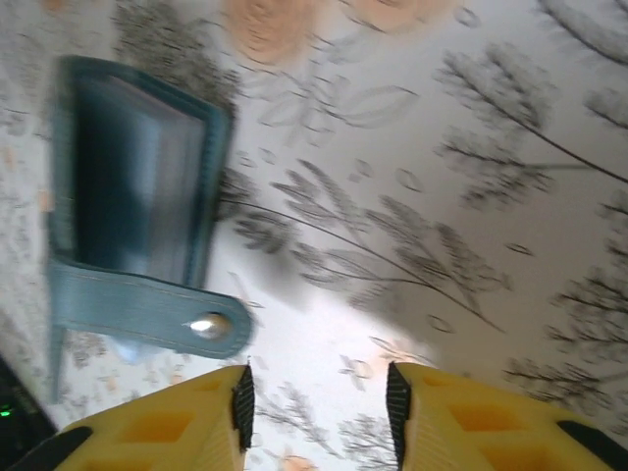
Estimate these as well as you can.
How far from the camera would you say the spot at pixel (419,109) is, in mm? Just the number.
90
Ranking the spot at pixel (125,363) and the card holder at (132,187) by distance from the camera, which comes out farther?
spot at pixel (125,363)
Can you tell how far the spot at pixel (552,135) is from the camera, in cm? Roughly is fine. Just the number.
8
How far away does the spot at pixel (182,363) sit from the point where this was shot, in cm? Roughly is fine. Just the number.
18
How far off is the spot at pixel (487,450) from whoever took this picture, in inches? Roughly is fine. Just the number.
2
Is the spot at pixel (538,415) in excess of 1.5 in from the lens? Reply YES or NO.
YES.
